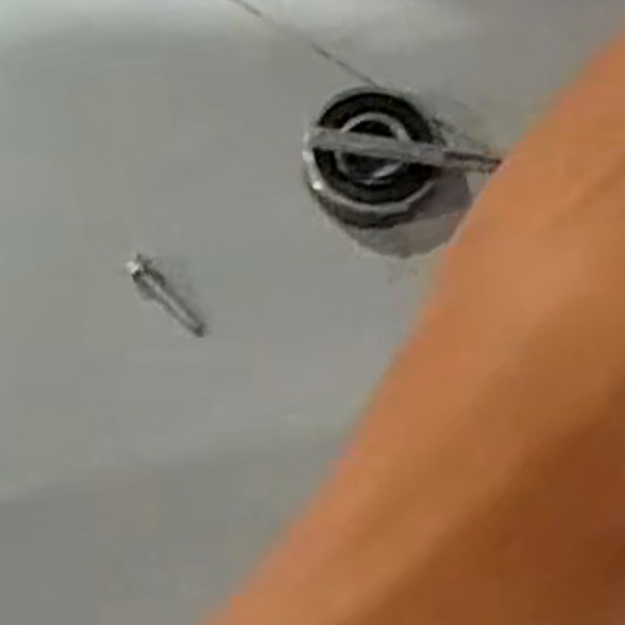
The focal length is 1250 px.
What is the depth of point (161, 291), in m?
0.524
